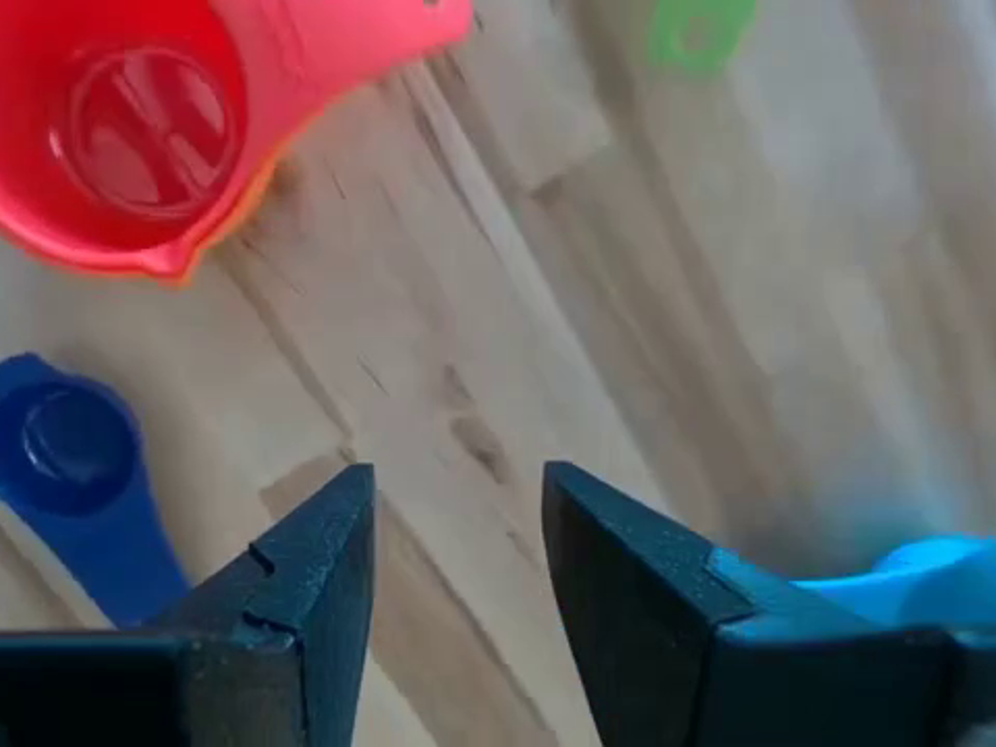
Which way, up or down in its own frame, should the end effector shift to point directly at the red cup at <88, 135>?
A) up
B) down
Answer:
A
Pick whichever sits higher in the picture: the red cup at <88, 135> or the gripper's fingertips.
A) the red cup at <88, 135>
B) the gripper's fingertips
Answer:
A
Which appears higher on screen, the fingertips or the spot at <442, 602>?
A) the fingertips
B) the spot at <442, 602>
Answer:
A
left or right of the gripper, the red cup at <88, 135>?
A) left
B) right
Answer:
A
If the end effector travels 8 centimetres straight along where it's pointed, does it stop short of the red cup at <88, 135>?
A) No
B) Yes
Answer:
B
